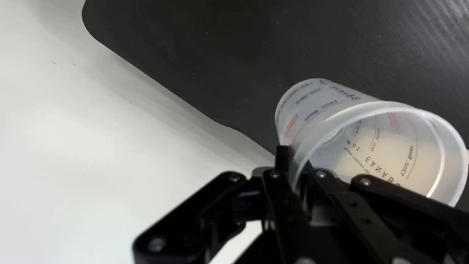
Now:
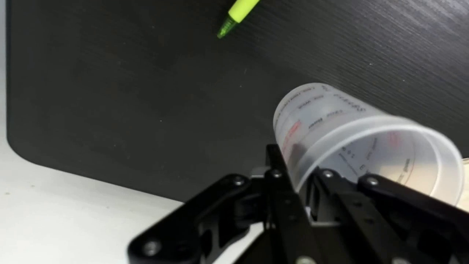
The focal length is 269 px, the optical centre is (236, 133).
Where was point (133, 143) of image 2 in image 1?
[178, 46]
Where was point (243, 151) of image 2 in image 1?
[260, 80]
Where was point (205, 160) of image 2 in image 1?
[228, 79]
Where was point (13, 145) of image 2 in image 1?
[85, 17]
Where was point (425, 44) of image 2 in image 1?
[424, 32]
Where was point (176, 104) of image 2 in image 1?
[224, 22]
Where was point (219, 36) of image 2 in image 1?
out of view
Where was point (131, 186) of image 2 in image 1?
[164, 83]
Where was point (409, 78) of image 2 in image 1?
[404, 57]
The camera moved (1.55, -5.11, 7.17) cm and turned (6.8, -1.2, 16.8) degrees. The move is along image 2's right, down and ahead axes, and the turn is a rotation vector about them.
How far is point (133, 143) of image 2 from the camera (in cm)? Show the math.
Same point in image 1: (178, 46)
Lens distortion: small
Corrected for the turn = (178, 46) rotated by (-6.8, 1.2, -16.8) degrees = (168, 99)
Shift in y = 99 - 143 = -44 px
Pixels from centre = 99 - 133 = -34 px
Depth = (focal length * move down - pixels from centre * move ahead) / shift = (269 * (-5.11) - (-34) * 7.17) / (-44) = (-1374.59 - (-243.78)) / (-44) = -1130.81 / (-44) = 25.7 cm
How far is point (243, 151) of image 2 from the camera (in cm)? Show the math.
Same point in image 1: (260, 80)
Lens distortion: small
Corrected for the turn = (260, 80) rotated by (-6.8, 1.2, -16.8) degrees = (254, 107)
Shift in y = 107 - 151 = -44 px
Pixels from centre = 107 - 133 = -26 px
Depth = (focal length * move down - pixels from centre * move ahead) / shift = (269 * (-5.11) - (-26) * 7.17) / (-44) = (-1374.59 - (-186.42)) / (-44) = -1188.17 / (-44) = 27.0 cm
